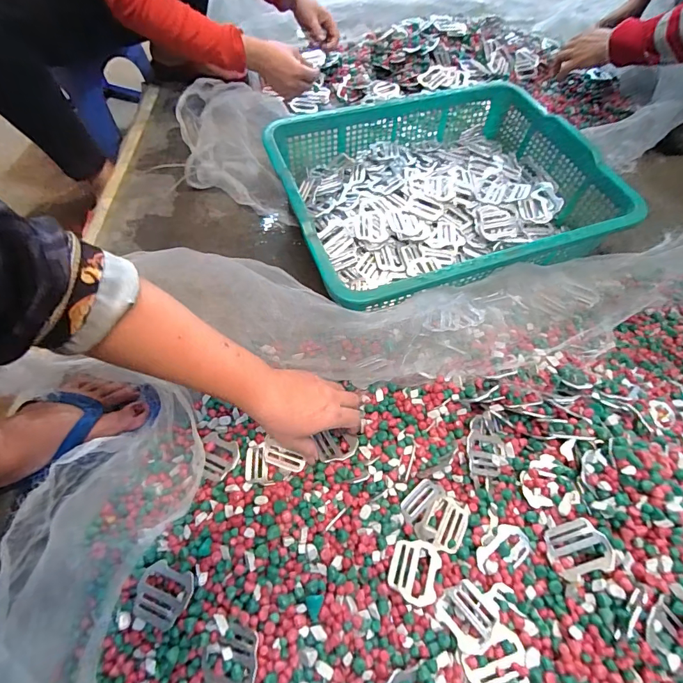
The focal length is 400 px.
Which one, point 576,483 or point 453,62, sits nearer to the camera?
point 576,483

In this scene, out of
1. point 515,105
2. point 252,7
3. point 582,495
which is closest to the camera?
point 582,495

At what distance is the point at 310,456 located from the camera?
442 mm

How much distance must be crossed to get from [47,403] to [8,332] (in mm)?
269

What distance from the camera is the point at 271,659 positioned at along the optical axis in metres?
0.344

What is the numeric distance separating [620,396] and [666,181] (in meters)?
0.599

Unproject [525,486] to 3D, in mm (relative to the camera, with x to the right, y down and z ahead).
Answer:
(201, 159, 435)

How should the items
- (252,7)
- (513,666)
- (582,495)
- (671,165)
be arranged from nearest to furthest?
1. (513,666)
2. (582,495)
3. (671,165)
4. (252,7)

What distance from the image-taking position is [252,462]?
46.4 cm

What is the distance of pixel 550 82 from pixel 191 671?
1287 millimetres

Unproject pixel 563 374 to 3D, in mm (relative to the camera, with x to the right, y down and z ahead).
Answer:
(269, 40, 482)

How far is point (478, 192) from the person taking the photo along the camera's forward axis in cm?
64.6

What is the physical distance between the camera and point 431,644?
37.2cm

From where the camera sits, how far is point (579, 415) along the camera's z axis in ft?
1.521

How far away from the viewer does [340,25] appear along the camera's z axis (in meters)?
1.113

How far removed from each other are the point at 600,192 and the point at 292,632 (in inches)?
27.94

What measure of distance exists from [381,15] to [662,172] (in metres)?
0.849

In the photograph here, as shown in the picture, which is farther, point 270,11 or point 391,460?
point 270,11

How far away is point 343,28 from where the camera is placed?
3.653ft

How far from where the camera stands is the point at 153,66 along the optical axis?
0.955 meters

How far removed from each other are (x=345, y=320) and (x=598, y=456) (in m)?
0.308

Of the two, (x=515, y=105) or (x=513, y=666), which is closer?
(x=513, y=666)

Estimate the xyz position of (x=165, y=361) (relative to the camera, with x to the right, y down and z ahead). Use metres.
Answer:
(-0.146, 0.016, 0.330)
